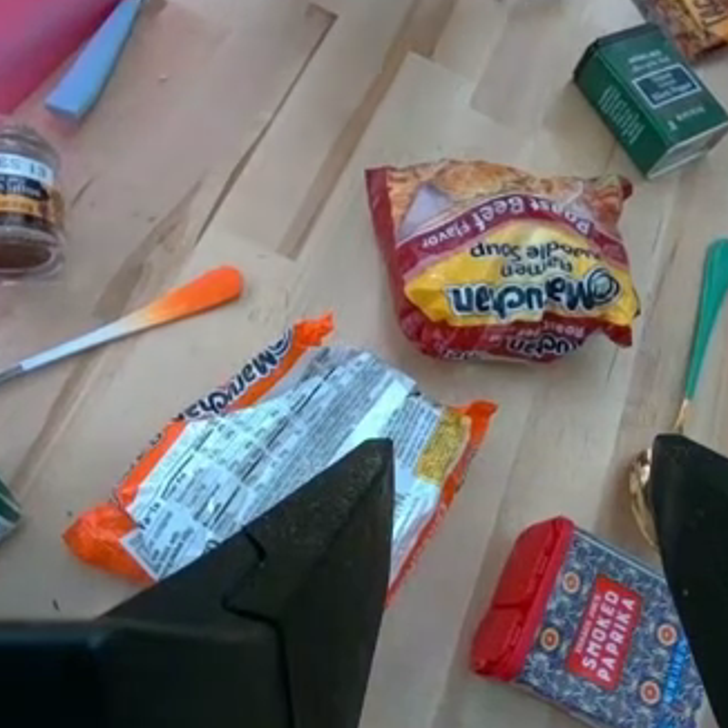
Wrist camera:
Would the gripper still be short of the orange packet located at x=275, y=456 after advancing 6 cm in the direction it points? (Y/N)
Y.
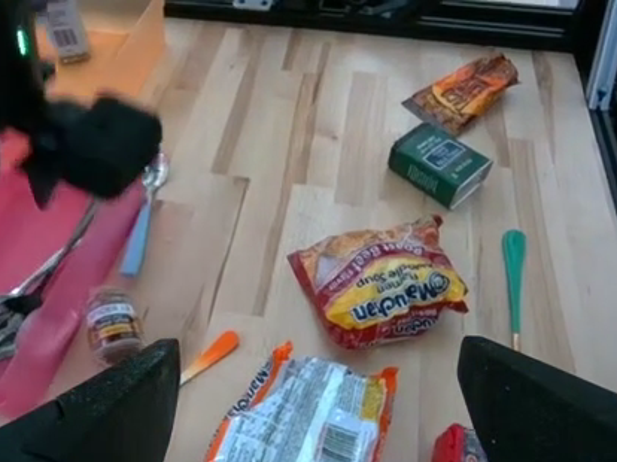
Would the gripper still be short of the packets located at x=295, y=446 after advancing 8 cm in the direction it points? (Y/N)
Y.
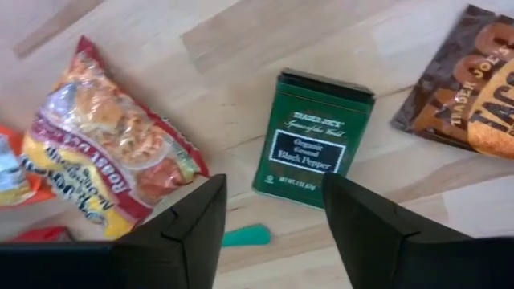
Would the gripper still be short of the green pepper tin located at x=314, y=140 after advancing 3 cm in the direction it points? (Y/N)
Y.
